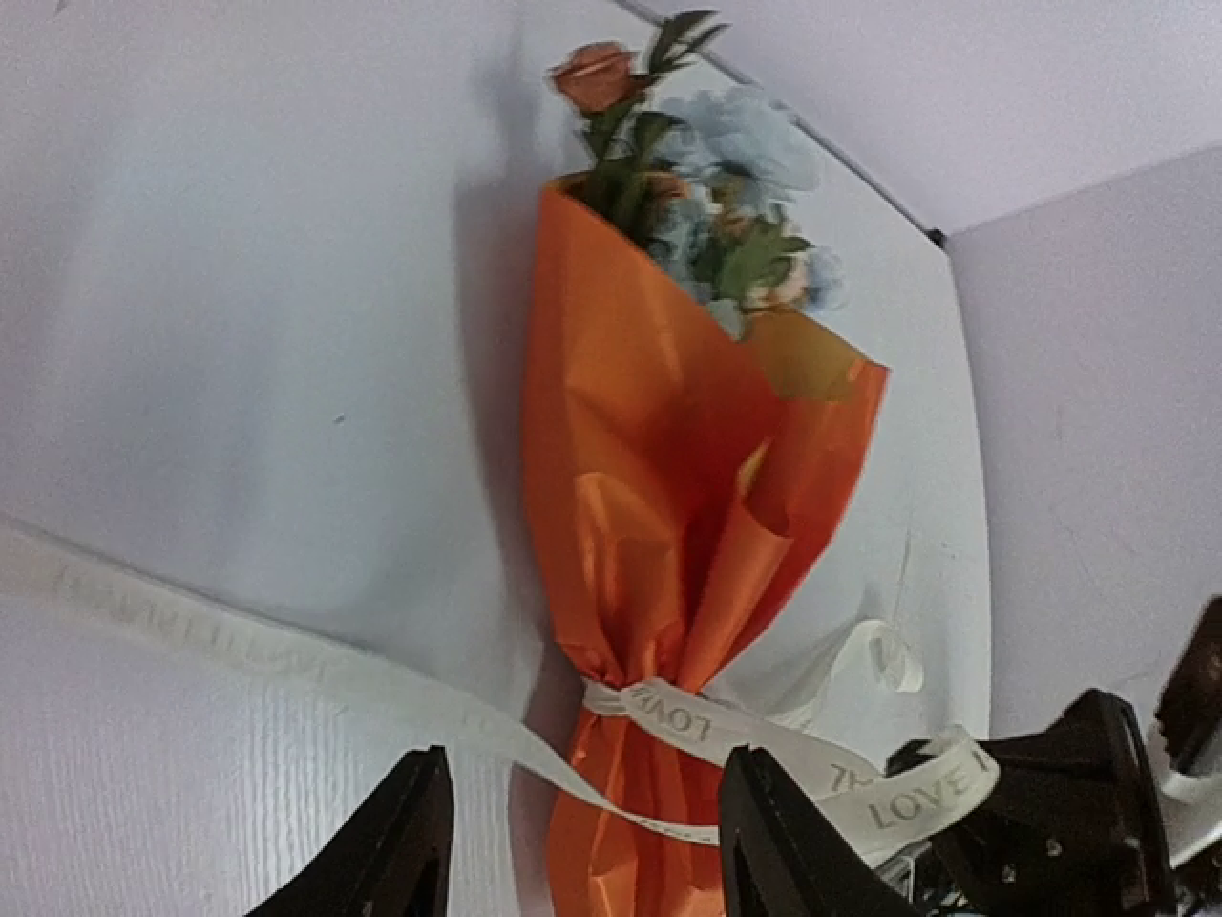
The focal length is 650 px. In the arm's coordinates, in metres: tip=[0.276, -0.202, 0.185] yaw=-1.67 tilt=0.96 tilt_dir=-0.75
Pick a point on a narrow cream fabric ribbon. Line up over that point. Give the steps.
Narrow cream fabric ribbon: at (287, 660)
Going straight down, the gripper lands at: (295, 672)
Error right in the image: about -0.004 m
Error up in the image: about 0.006 m
Image right, in the arm's axes = (cos(yaw), sin(yaw)) = (cos(-1.67), sin(-1.67)) = (-0.099, -0.995)
Image up, in the arm's axes = (-sin(yaw), cos(yaw)) = (0.995, -0.099)
Move = error right * image right + error up * image up = -0.004 * (-0.099, -0.995) + 0.006 * (0.995, -0.099) = (0.006, 0.003) m
Target = tip + move = (0.276, -0.202) + (0.006, 0.003) = (0.282, -0.199) m
Length of the move = sqrt(0.006^2 + 0.003^2) = 0.007 m
Lined up to begin with (within 0.02 m)? 0.007 < 0.02, so yes
